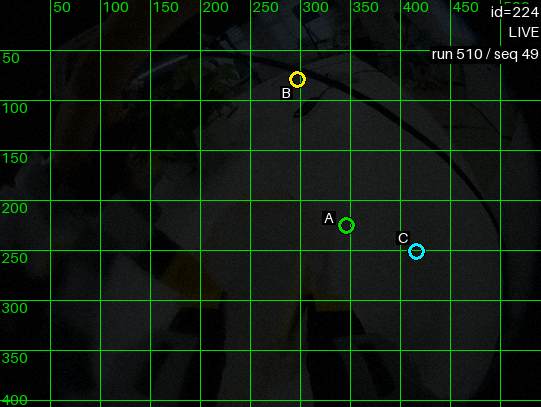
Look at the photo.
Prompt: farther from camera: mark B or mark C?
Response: mark B

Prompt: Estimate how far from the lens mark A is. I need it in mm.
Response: 185

